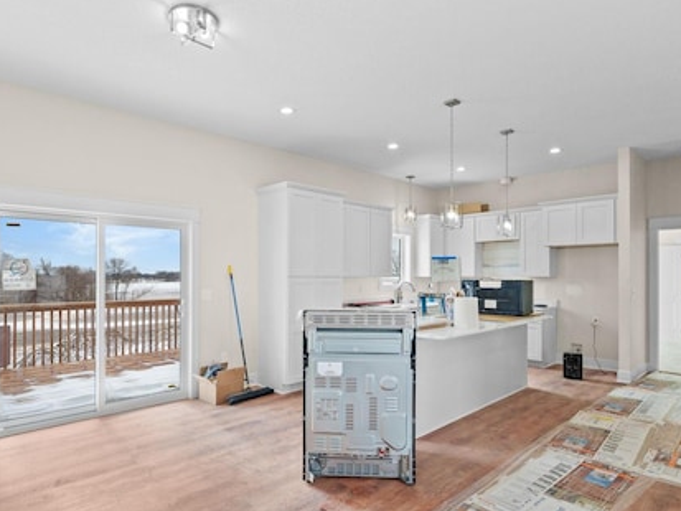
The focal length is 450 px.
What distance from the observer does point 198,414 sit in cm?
433

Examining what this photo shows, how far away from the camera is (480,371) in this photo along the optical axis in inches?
183

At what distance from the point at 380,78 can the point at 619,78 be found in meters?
1.92

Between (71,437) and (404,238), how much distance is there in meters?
5.65

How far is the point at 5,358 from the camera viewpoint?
13.1ft

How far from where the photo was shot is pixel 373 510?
262 centimetres

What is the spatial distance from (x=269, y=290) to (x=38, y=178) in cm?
255

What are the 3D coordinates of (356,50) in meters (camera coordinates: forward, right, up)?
(3.21, 0.11, 1.44)

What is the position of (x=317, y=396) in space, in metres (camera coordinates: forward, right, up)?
(2.97, -0.16, -0.93)

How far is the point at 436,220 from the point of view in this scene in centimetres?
795

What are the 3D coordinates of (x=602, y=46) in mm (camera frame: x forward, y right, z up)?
(3201, 1799, 1435)

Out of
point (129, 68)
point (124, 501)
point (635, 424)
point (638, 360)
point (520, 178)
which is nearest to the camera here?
point (124, 501)

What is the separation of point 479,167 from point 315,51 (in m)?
4.18

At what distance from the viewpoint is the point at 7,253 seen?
148 inches

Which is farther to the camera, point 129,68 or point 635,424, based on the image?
point 635,424

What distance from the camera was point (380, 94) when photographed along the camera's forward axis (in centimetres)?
402

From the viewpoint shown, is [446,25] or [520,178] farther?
[520,178]

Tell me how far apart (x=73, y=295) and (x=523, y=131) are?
16.1 feet

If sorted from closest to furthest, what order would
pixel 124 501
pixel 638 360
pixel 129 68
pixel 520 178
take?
pixel 124 501 → pixel 129 68 → pixel 638 360 → pixel 520 178

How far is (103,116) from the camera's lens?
4.25 m

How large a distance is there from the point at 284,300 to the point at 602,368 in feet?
15.6

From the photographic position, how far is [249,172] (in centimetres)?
543

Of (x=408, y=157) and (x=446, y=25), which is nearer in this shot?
(x=446, y=25)
